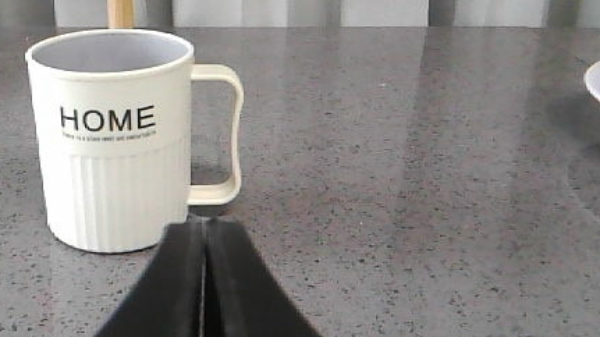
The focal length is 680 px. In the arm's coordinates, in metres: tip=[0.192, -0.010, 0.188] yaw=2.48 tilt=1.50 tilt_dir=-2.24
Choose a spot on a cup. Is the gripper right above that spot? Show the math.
Cup: pixel (119, 138)
Spot straight below the gripper: below the picture
Offset right in the picture ≈ -0.040 m
Offset up in the picture ≈ 0.190 m
Picture right, in the arm's axes = (cos(yaw), sin(yaw)) = (cos(2.48), sin(2.48)) = (-0.789, 0.614)
Picture up, in the arm's axes = (-sin(yaw), cos(yaw)) = (-0.614, -0.789)
Move = offset right × picture right + offset up × picture up = -0.040 × (-0.789, 0.614) + 0.190 × (-0.614, -0.789) = (-0.085, -0.174) m
New position = tip + move = (0.192, -0.010) + (-0.085, -0.174) = (0.107, -0.184) m
Distance to move = √((-0.085)² + (-0.174)²) = 0.194 m
Lined up (within 0.02 m)? 0.194 ≥ 0.02, so no
